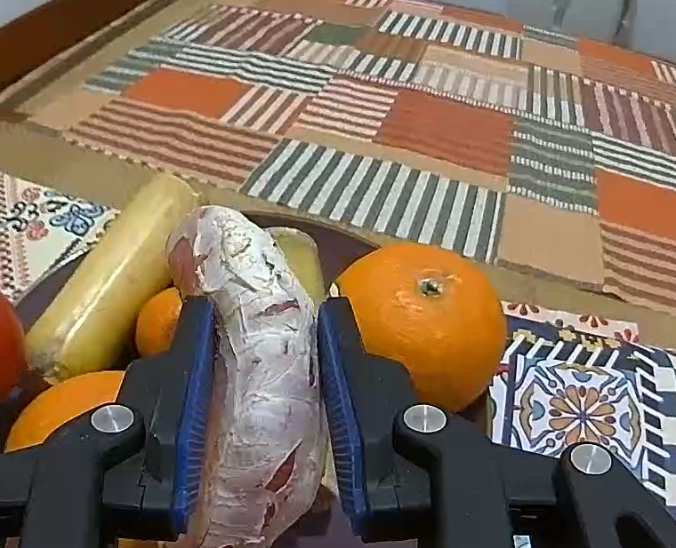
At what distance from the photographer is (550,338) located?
0.815ft

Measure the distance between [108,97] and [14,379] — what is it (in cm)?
71.7

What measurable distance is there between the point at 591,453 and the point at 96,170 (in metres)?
0.65

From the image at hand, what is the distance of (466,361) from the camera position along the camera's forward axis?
17.2 centimetres

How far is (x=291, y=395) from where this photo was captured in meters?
0.11

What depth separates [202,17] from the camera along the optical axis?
0.99 metres

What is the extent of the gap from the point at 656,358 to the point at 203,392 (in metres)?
0.23

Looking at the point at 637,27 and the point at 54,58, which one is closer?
the point at 54,58

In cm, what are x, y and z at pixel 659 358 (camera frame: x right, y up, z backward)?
(16.1, -4.8, -24.0)

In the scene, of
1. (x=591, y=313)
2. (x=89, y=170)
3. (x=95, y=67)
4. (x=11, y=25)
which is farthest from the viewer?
(x=95, y=67)

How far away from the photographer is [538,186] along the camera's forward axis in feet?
2.14

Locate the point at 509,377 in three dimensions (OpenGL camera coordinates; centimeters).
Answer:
(7.6, -4.7, -23.3)

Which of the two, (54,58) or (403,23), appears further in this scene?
(403,23)

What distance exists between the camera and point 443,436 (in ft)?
0.27

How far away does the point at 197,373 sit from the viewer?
0.09m

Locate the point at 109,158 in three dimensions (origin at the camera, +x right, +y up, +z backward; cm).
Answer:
(-28.5, 14.1, -63.7)

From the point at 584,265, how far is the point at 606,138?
302mm

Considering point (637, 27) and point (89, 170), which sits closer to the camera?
point (89, 170)

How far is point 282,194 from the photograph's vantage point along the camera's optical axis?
60.8cm

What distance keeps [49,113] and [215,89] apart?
25.8 centimetres

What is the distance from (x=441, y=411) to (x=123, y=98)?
0.79 m

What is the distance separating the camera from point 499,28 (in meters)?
1.04

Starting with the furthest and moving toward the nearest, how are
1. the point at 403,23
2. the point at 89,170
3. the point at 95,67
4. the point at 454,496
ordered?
the point at 403,23
the point at 95,67
the point at 89,170
the point at 454,496
